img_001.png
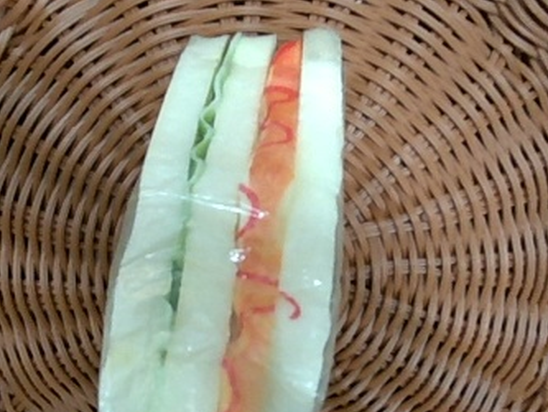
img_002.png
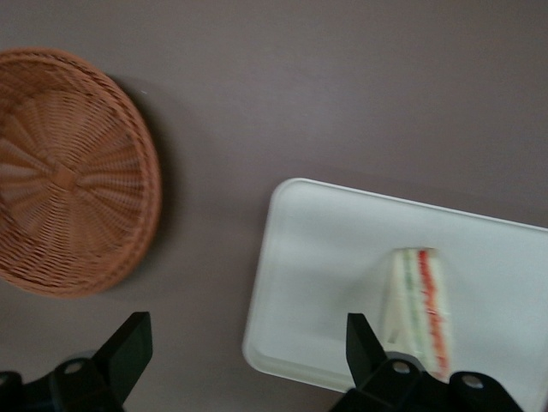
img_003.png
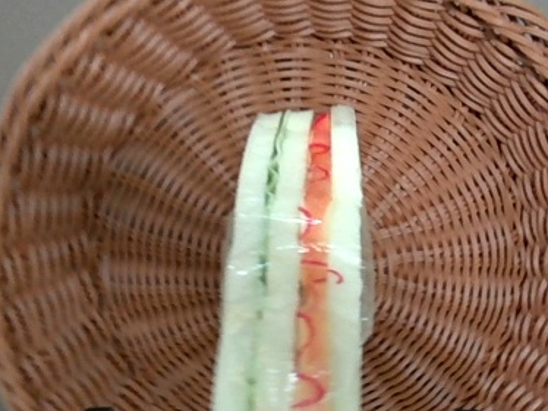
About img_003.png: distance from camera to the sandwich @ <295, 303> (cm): 20.0
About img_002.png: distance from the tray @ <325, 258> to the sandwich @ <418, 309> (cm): 11.9
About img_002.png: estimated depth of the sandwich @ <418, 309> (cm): 35.1
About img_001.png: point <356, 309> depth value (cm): 22.2
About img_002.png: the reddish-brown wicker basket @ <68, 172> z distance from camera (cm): 42.5
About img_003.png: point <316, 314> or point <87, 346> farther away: point <87, 346>
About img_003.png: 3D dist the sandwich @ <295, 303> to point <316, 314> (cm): 0.9
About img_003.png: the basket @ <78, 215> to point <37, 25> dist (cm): 9.6
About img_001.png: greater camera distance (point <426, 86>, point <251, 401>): point <426, 86>
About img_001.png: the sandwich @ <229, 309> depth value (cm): 14.0
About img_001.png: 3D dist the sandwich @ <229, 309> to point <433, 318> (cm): 10.4
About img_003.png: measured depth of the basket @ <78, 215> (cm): 28.9
